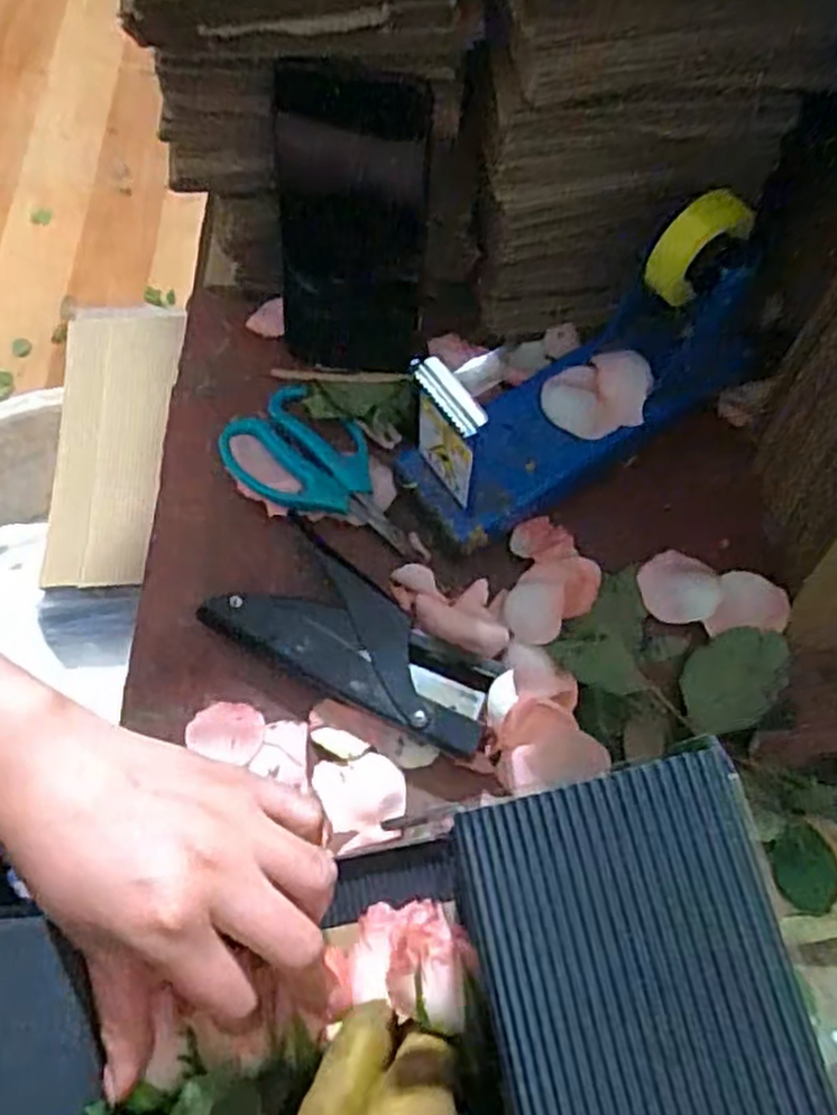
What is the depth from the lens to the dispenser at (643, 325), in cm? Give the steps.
Opposite edges: (420, 504), (753, 215)
True size parallel to the image plane: about 21.8 cm
Apparent size = sqrt((753 - 420)^2 + (504 - 215)^2) = 441 px
Focal length: about 840 px
Distance = focal length * true size / apparent size = 840 * 21.8 / 441 = 41.5 cm
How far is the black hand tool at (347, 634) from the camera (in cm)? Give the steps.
Opposite edges: (199, 608), (483, 749)
True size parallel to the image plane: about 15.9 cm
Apparent size = sqrt((483 - 199)^2 + (749 - 608)^2) = 317 px
Distance = focal length * true size / apparent size = 840 * 15.9 / 317 = 42.1 cm
